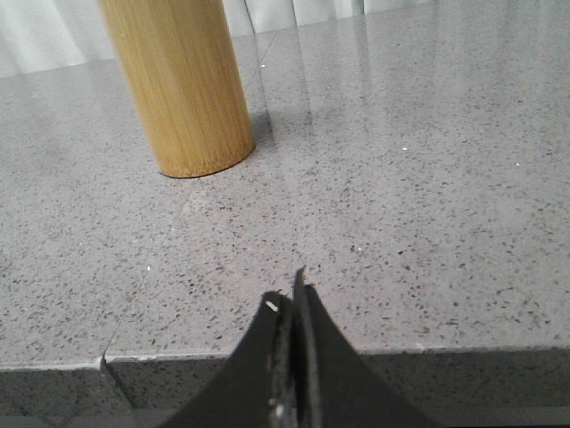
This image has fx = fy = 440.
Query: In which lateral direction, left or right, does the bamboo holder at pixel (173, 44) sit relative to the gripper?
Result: Left
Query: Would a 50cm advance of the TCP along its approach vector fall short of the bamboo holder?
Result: No
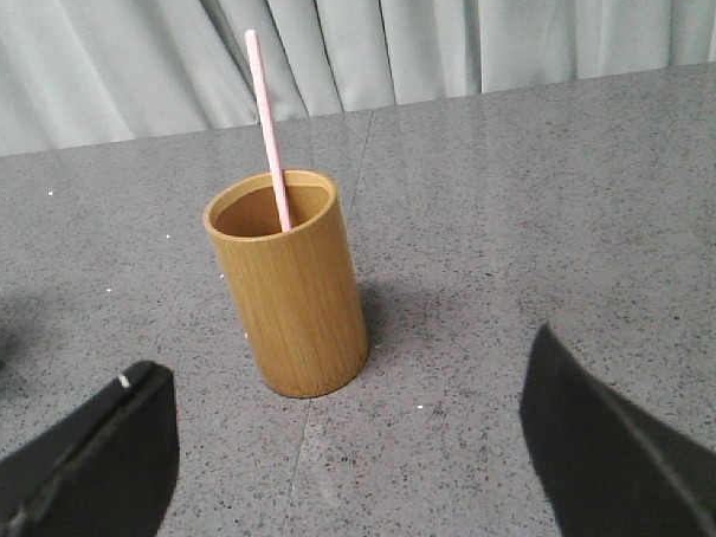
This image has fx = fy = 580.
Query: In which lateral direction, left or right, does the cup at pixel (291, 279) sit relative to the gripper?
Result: Left
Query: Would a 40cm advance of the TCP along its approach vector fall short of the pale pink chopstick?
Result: No
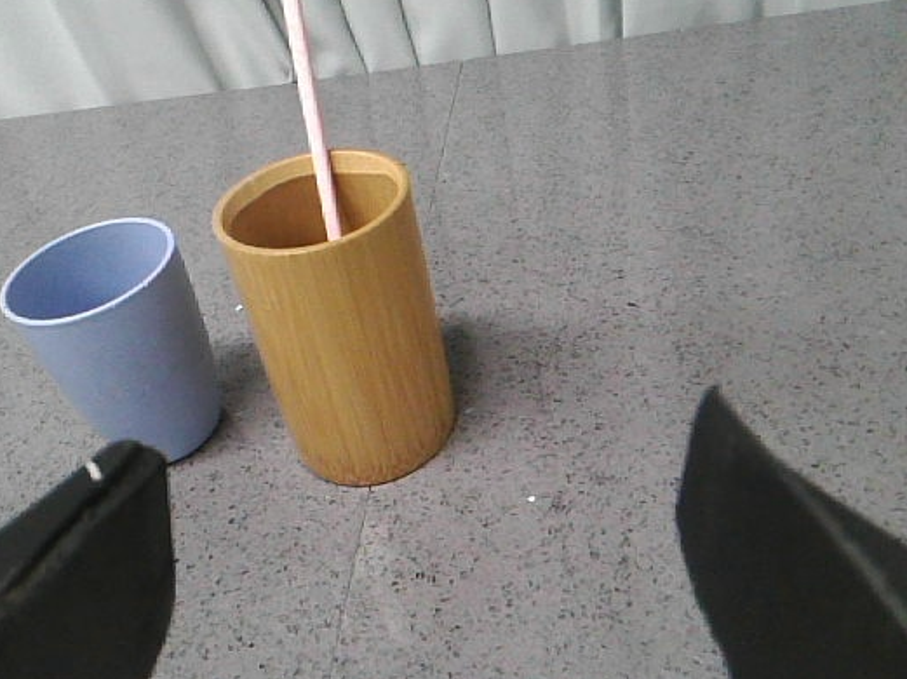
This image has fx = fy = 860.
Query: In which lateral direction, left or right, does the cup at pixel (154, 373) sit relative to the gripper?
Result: Left
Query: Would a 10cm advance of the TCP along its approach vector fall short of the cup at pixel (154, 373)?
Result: Yes
